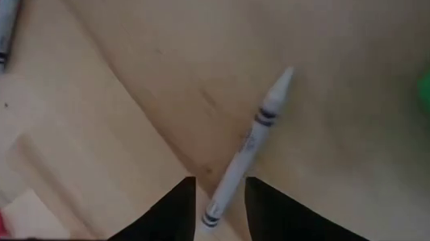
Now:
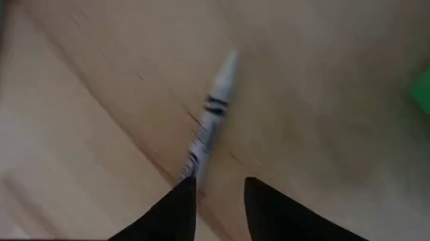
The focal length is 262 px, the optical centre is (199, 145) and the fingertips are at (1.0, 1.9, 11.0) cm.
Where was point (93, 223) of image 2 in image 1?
[103, 194]
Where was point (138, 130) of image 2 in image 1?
[155, 109]
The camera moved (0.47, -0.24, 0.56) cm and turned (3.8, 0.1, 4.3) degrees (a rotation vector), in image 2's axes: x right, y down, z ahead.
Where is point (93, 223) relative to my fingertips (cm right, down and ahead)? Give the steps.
In image 1: (103, 194)
Lens distortion: small
Corrected for the turn = (103, 194) rotated by (-3.8, -0.1, -4.3) degrees = (106, 220)
Shift in x = 106 - 93 = 13 px
Pixels from centre = 106 - 199 = -93 px
Depth = (focal length * move right - pixels from centre * move ahead) / shift = (262 * 0.47 - (-93) * 0.56) / 13 = (123.14 - (-52.08)) / 13 = 175.22 / 13 = 13.5 cm
Right of the camera = (x - centre x) * depth / focal length = (93 - 199) * 13.5 / 262 = -5.5 cm
Down from the camera = (y - centre y) * depth / focal length = (223 - 145) * 13.5 / 262 = 4.0 cm
Offset = (right, down, depth) - fingertips = (-5.5, 4.0, 13.5) - (1.0, 1.9, 11.0) = (-6.5, 2.1, 2.5) cm
Between the fingers? no
